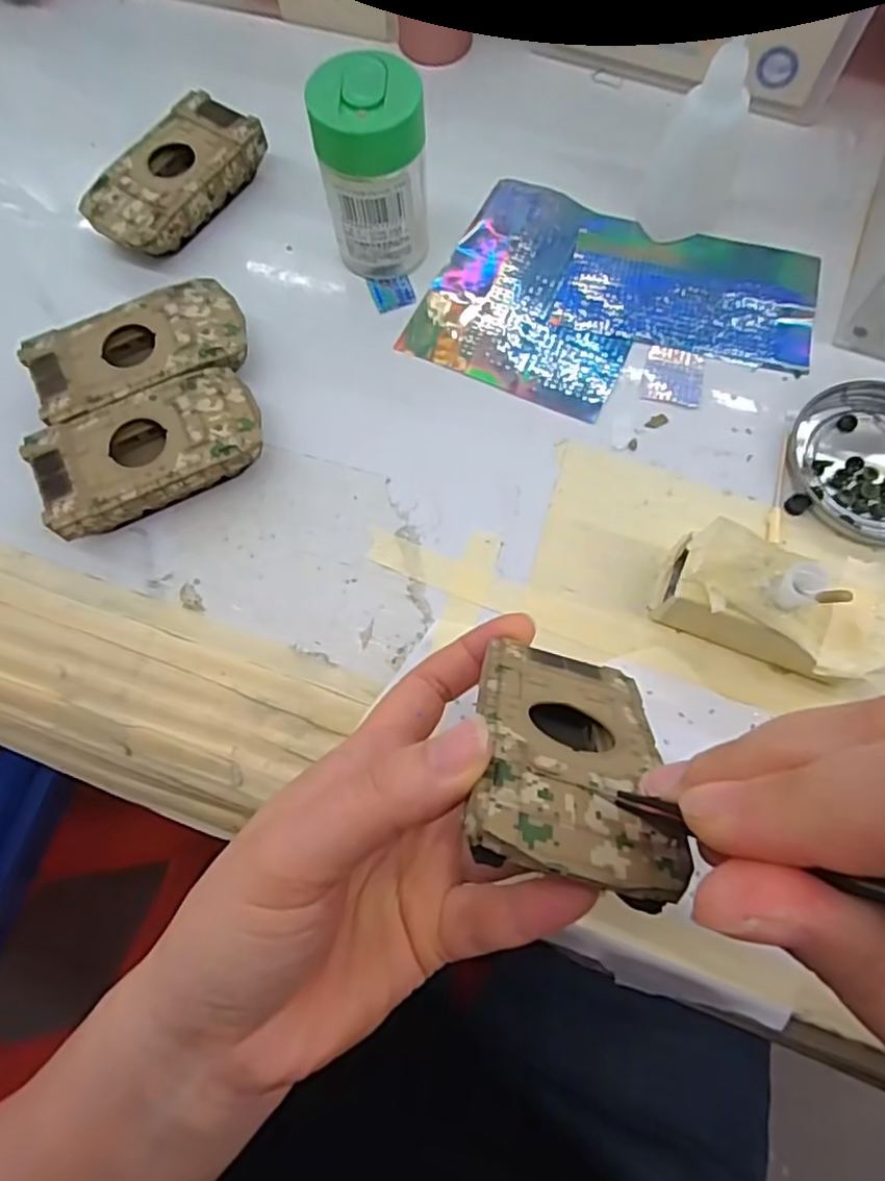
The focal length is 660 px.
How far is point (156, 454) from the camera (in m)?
0.286
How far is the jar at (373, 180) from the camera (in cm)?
31.2
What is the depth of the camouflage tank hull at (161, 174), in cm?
35.4
